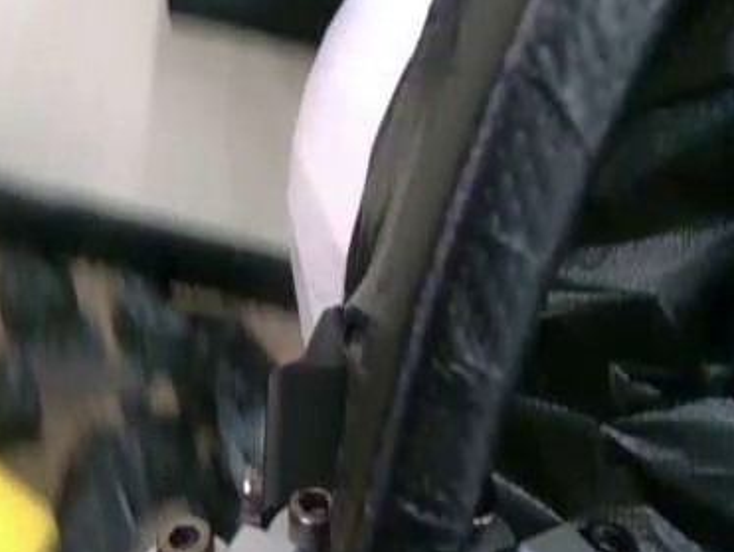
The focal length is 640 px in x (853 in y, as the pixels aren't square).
Operator: Which is nearer in depth, pixel [246, 281] or pixel [119, 107]? Use a full sentence.
Robot: Comparing how far pixel [246, 281] and pixel [119, 107] are from the camera, the nearer is pixel [119, 107].
Operator: Please compute the straight-line distance between pixel [46, 428] and pixel [238, 436]. Report lengths in cm. Roughly is fine. Tell me briefly.
Robot: The 3D distance between pixel [46, 428] and pixel [238, 436] comes to 14 centimetres.
Operator: How far off is pixel [242, 44] from whoever took this picture? Report lengths in cm. Roughly is fine. Tell me briefly.
Robot: The camera's distance to pixel [242, 44] comes out to 40 centimetres.
Operator: Is the separation between pixel [46, 428] and the camera under 100 centimetres? Reply YES or NO.
Robot: YES
Operator: Distance, pixel [242, 44] to pixel [151, 471]? Report lengths in cm. Roughly is fine. Use a full sentence.
Robot: Pixel [151, 471] lies at a distance from pixel [242, 44] of about 22 centimetres.
Operator: What's the depth to pixel [16, 339]? Report lengths in cm. Roughly is fine. Tell me briefly.
Robot: The range from the camera to pixel [16, 339] is 43 centimetres.
Operator: Camera-to-pixel [238, 436] range? Report lengths in cm. Roughly is fine. Tell me briefly.
Robot: Pixel [238, 436] lies at roughly 47 centimetres from the camera.
